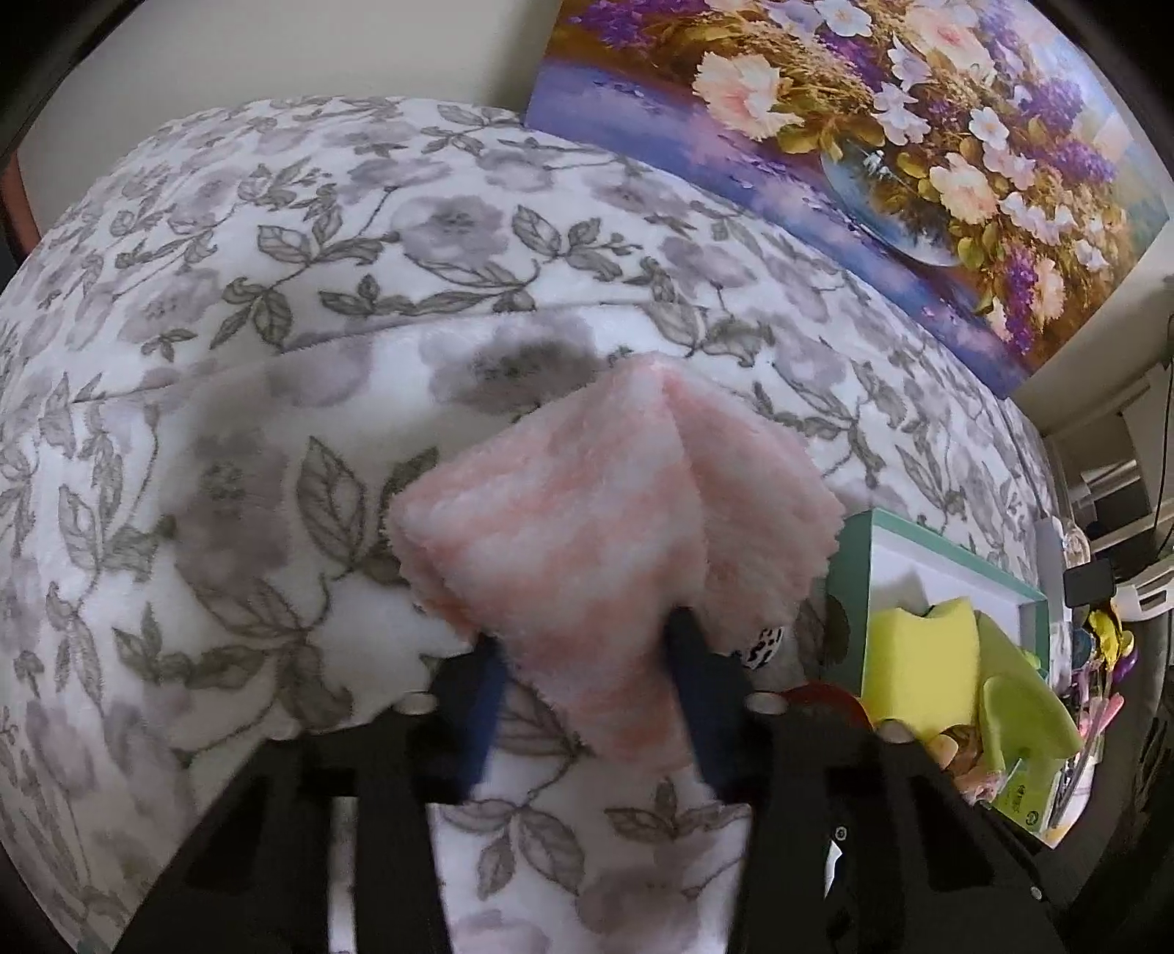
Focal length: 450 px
* **the pink fuzzy cloth camera range (millimetres):** 112
* **width across the pink fuzzy cloth (millimetres):** 95
* **the floral bedspread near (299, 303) camera range (millimetres):** 167
